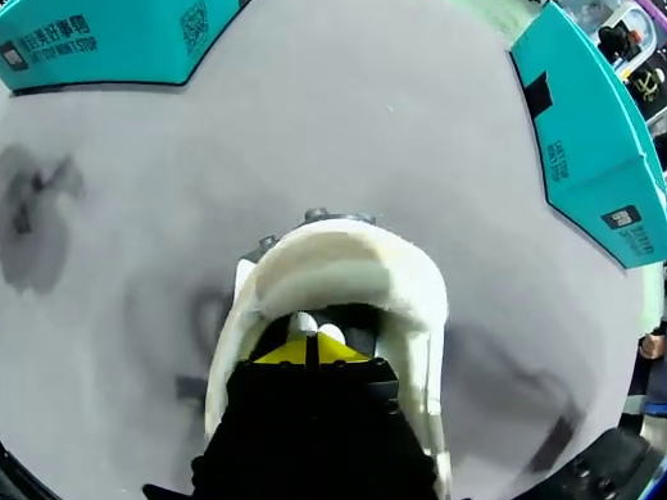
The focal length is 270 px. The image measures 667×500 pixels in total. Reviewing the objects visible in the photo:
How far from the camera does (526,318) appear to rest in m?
0.203

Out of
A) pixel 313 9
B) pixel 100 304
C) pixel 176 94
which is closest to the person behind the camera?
pixel 100 304

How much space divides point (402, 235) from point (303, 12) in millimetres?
270

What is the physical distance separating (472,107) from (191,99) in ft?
0.900

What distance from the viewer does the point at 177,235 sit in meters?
0.156

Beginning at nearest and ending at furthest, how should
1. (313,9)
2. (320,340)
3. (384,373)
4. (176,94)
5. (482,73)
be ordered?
1. (384,373)
2. (320,340)
3. (176,94)
4. (313,9)
5. (482,73)

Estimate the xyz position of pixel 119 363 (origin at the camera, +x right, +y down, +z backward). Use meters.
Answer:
(-0.143, 0.081, -0.131)

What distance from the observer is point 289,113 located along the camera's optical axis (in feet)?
0.618

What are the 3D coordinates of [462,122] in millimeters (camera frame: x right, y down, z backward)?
(130, -123, -226)

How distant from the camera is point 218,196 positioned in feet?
0.547

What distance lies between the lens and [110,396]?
12.4 centimetres

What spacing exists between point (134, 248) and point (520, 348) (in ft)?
1.066

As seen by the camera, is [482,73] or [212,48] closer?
[212,48]

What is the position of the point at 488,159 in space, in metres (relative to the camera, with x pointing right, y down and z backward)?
(0.152, -0.085, -0.224)

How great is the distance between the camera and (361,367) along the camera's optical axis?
0.080m

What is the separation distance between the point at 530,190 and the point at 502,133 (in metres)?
0.068

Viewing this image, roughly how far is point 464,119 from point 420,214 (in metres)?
0.127

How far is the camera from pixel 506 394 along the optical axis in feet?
0.612

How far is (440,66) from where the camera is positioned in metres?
0.239

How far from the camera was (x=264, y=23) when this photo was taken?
8.06 inches

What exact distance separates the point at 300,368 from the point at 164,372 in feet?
0.403

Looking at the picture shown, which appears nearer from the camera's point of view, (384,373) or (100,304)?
(384,373)

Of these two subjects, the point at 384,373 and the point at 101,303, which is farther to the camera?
the point at 101,303
